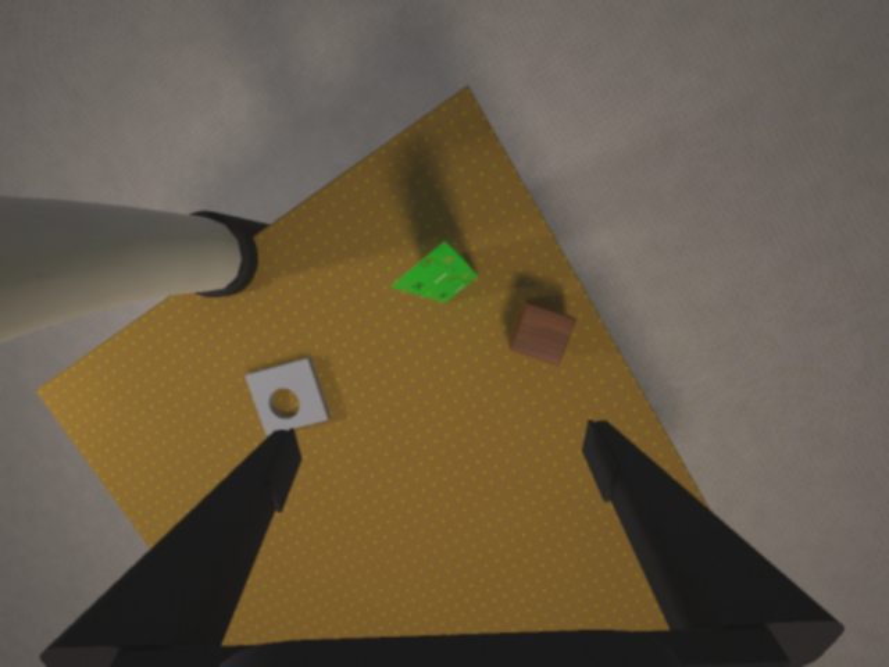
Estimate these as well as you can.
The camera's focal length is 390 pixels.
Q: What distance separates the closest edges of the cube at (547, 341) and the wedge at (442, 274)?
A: Around 5.2 cm
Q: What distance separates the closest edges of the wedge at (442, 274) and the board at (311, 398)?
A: Around 15.5 cm
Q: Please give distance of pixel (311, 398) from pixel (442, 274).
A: Around 22.7 cm
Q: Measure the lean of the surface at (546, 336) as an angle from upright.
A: Around 90 deg
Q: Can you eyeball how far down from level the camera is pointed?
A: Around 80 deg
